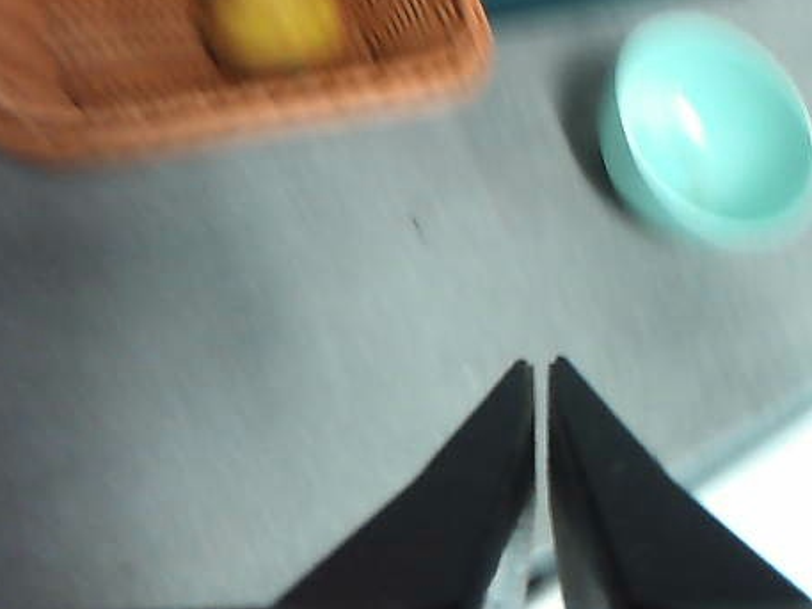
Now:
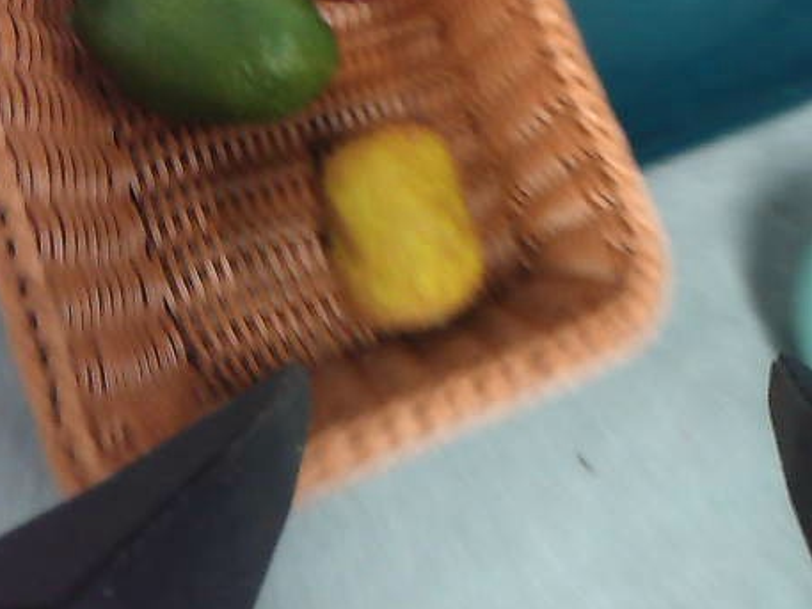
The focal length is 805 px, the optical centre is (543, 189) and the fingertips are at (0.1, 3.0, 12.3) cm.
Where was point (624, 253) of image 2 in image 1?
[452, 16]
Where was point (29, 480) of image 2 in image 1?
out of view
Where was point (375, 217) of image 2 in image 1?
out of view
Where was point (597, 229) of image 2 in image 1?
[431, 3]
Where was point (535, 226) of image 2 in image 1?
[379, 22]
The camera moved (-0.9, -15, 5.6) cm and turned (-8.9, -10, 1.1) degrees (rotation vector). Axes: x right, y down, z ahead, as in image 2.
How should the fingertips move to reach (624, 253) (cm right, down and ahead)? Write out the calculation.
In image 1: (452, 16)
Lens distortion: small
Without the rotation = (452, 16) rotated by (8.9, 10, -1.1) degrees = (588, -119)
Parallax in y = -119 - 253 = -372 px
Pixels from centre = -119 - 189 = -308 px
Depth = (focal length * move down - pixels from centre * move ahead) / parallax = (805 * (-15) - (-308) * 5.6) / (-372) = (-12075 - (-1724.8)) / (-372) = -10350.2 / (-372) = 27.8 cm
Right of the camera = (x - centre x) * depth / focal length = (624 - 543) * 27.8 / 805 = 2.8 cm
Down from the camera = (y - centre y) * depth / focal length = (253 - 189) * 27.8 / 805 = 2.2 cm
Offset = (right, down, depth) - fingertips = (2.8, 2.2, 27.8) - (0.1, 3.0, 12.3) = (2.7, -0.8, 15.5) cm
Is that point where the fingertips would close? no
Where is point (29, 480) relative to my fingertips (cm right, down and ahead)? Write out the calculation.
In image 1: out of view, so can't triangulate
Depth by eye ~ 26.9 cm
Right of the camera = (x - centre x) * depth / focal length = (29 - 543) * 26.9 / 805 = -17.2 cm
Down from the camera = (y - centre y) * depth / focal length = (480 - 189) * 26.9 / 805 = 9.7 cm
Offset = (right, down, depth) - fingertips = (-17.2, 9.7, 26.9) - (0.1, 3.0, 12.3) = (-17.3, 6.7, 14.6) cm
Is that point where the fingertips would close? no
